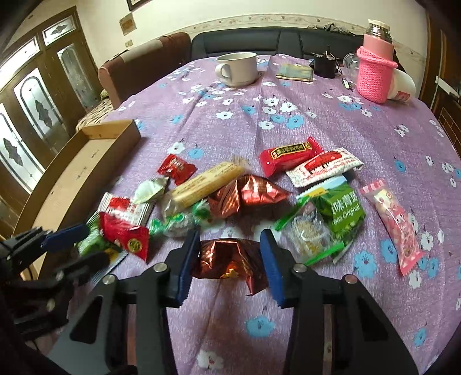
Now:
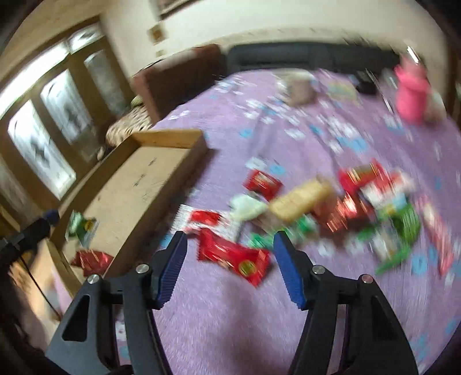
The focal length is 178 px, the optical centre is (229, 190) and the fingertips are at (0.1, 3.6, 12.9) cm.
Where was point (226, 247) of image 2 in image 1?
[118, 228]
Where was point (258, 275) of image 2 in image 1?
[143, 252]
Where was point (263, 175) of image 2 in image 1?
[176, 159]
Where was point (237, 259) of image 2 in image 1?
[126, 238]
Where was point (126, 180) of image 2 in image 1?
[73, 173]
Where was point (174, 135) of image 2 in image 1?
[111, 126]
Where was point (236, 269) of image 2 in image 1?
[126, 246]
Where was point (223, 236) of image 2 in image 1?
[127, 220]
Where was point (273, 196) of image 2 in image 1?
[184, 180]
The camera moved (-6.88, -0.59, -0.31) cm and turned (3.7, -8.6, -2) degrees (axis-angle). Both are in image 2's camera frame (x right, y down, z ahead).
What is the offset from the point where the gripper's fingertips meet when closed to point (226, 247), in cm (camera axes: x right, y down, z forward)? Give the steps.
Same point in image 1: (118, 228)
Lens distortion: too large to triangulate
Depth by eye: about 14.8 cm
Right of the camera: about -0.2 cm
Down from the camera: about 4.9 cm
Offset = (right, down, depth) - fingertips = (-0.2, 4.9, 14.8) - (0.1, 3.6, 12.9) = (-0.3, 1.3, 1.9) cm
Between the fingers? maybe
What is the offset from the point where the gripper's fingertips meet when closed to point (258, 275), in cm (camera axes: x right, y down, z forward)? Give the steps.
Same point in image 1: (143, 252)
Lens distortion: too large to triangulate
Depth by eye: about 13.6 cm
Right of the camera: about 2.5 cm
Down from the camera: about 7.2 cm
Offset = (right, down, depth) - fingertips = (2.5, 7.2, 13.6) - (0.1, 3.6, 12.9) = (2.4, 3.6, 0.7) cm
Between the fingers? no
